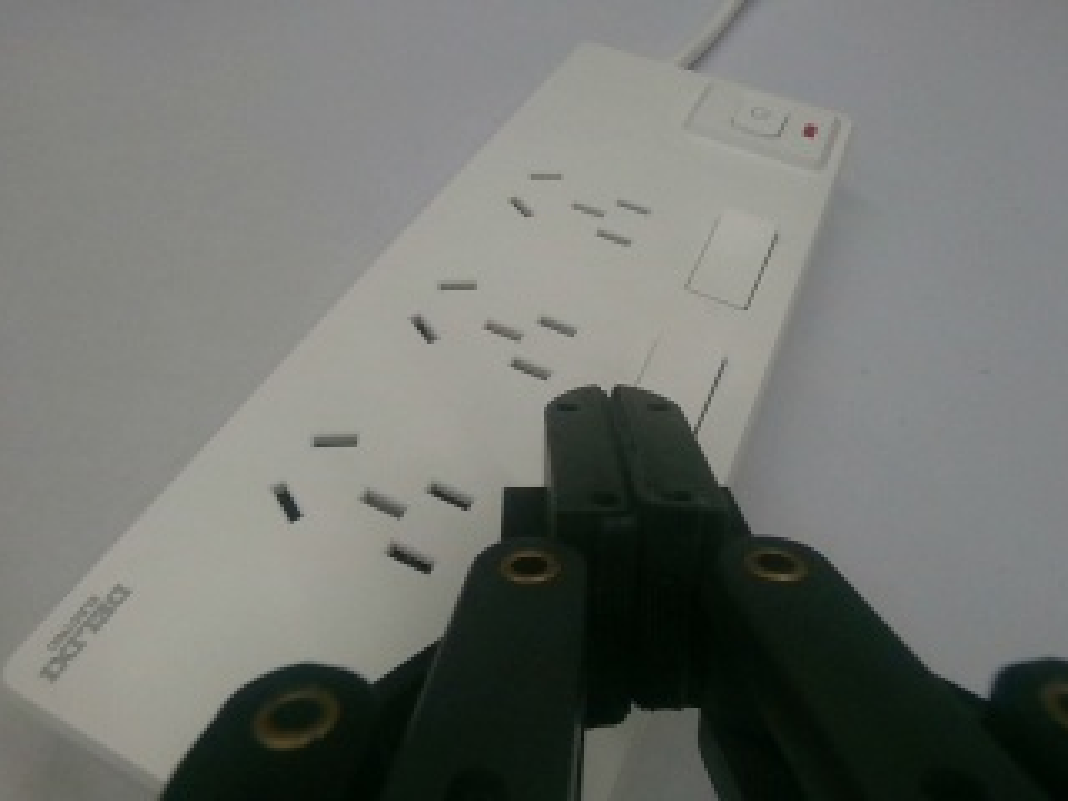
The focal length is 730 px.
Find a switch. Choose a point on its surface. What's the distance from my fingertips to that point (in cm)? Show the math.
Where the fingertips would meet: at (583, 442), depth ≈ 11.2 cm
Switch: at (732, 265), depth ≈ 16.6 cm
Ahead = object depth - fingertip depth = 16.6 - 11.2 = 5.4 cm
Right of the fingertips ≈ 3.8 cm
Down from the fingertips ≈ -3.7 cm
Straight-line distance = √(ahead² + right² + down²) = √(5.4² + 3.8² + (-3.7)²) = 7.6 cm
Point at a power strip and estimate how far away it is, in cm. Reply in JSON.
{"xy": [599, 261], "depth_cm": 16.5}
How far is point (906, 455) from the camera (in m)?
0.17
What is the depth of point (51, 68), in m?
0.23
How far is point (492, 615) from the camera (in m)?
0.06
